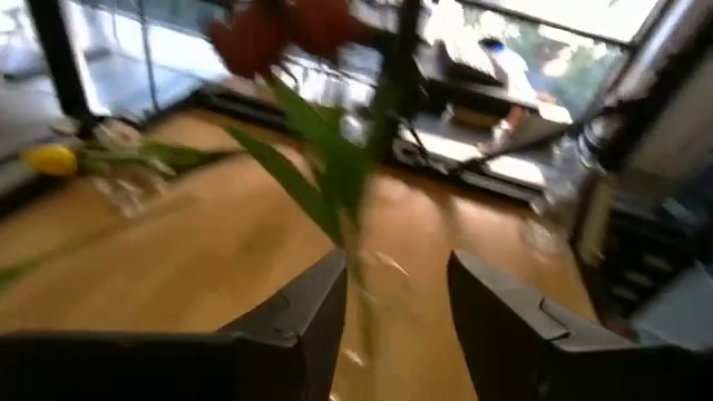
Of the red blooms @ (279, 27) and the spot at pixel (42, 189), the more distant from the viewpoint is the spot at pixel (42, 189).
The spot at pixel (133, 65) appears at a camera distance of 2.784 metres.
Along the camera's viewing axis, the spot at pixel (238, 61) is 0.188 metres out.
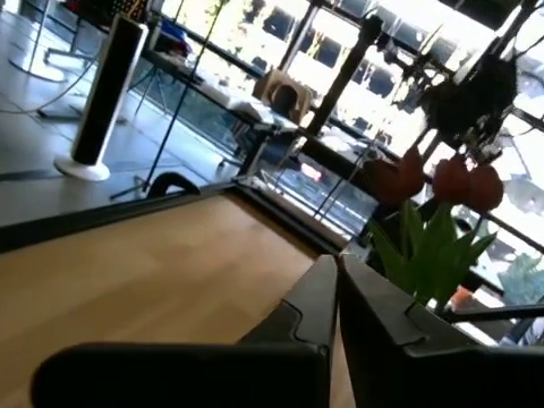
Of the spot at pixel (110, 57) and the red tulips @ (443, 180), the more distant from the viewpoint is the spot at pixel (110, 57).
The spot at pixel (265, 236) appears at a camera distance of 0.739 metres.
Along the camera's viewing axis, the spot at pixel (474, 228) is 0.327 metres out.
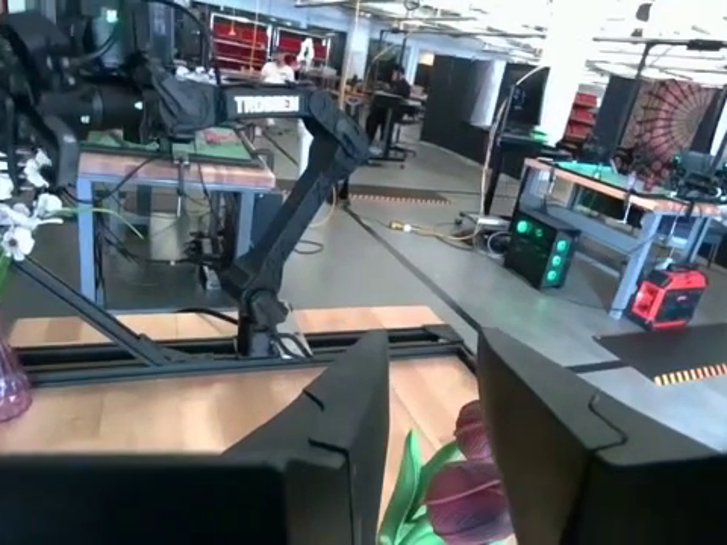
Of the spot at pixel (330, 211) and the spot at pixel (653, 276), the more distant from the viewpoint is the spot at pixel (330, 211).
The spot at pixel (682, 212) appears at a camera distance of 3.031 metres.
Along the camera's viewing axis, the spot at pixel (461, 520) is 0.190 metres out.
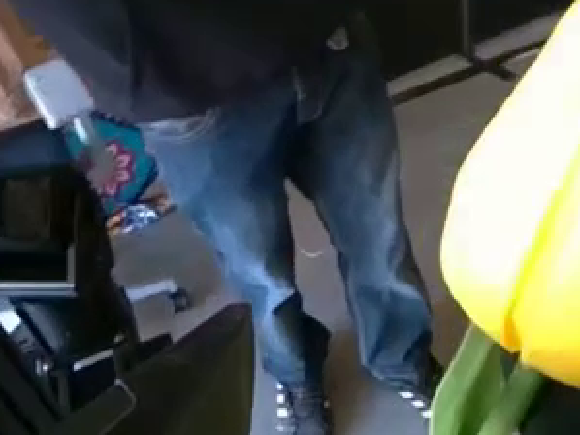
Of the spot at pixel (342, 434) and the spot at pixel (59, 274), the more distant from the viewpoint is the spot at pixel (342, 434).
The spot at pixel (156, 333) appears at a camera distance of 1.684 metres.
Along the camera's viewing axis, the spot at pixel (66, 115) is 1.349 metres out.
